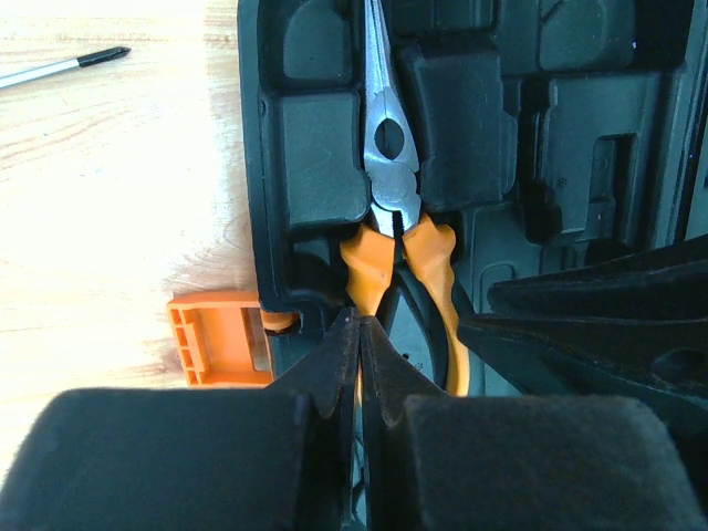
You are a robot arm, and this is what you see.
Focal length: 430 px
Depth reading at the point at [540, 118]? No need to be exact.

roughly 14 cm

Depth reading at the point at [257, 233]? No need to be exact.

roughly 13 cm

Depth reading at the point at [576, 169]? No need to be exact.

roughly 15 cm

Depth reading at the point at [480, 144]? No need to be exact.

roughly 14 cm

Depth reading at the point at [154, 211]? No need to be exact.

roughly 15 cm

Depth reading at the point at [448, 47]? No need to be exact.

roughly 13 cm

